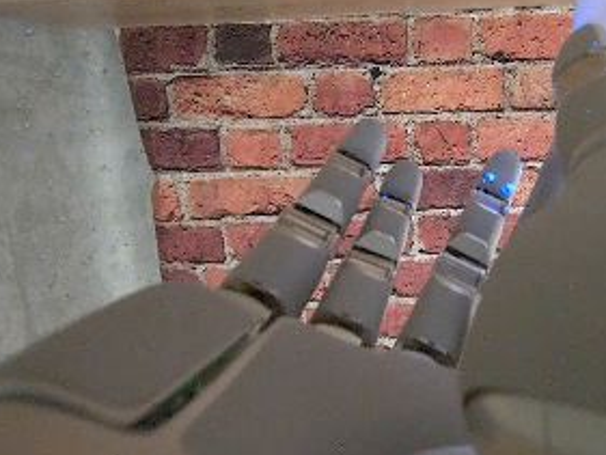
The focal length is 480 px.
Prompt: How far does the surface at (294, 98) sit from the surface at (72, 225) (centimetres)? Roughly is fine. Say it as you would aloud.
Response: thirty-seven centimetres

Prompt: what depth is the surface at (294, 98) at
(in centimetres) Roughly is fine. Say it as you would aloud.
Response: seventy-seven centimetres

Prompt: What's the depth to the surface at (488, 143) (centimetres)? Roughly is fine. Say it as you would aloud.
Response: seventy centimetres

